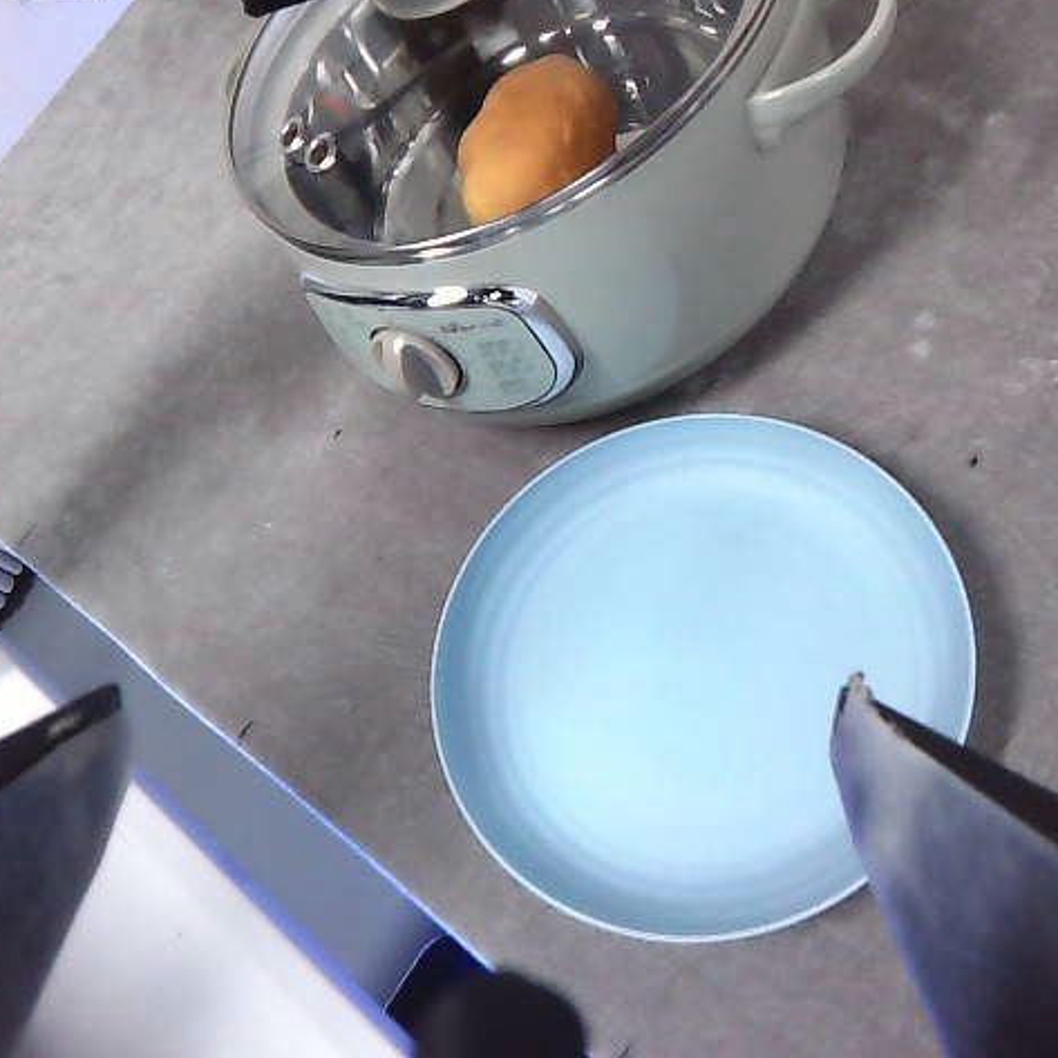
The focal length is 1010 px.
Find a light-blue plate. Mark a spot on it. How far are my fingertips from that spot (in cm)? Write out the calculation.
Where the fingertips would meet: at (484, 712), depth ~ 13.4 cm
Light-blue plate: at (663, 611), depth ~ 40.4 cm
Ahead = object depth - fingertip depth = 40.4 - 13.4 = 27.0 cm
Right of the fingertips ~ 7.1 cm
Down from the fingertips ~ 1.2 cm
Straight-line distance = sqrt(ahead**2 + right**2 + down**2) = sqrt(27.0**2 + 7.1**2 + 1.2**2) = 27.9 cm
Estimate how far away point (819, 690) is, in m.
0.37
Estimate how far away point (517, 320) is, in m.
0.37
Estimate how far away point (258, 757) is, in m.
0.46
